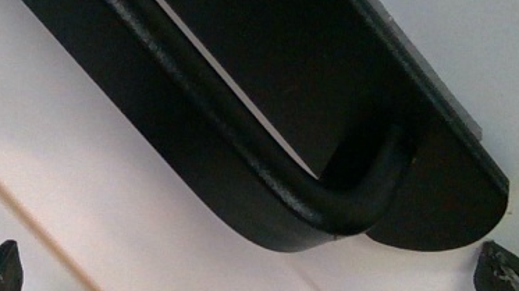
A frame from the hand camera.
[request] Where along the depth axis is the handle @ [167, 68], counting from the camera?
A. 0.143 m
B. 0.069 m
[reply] B.
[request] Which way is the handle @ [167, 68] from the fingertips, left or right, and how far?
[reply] 0.011 m to the left
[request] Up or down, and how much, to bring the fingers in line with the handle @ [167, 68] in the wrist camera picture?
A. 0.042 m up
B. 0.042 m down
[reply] A.
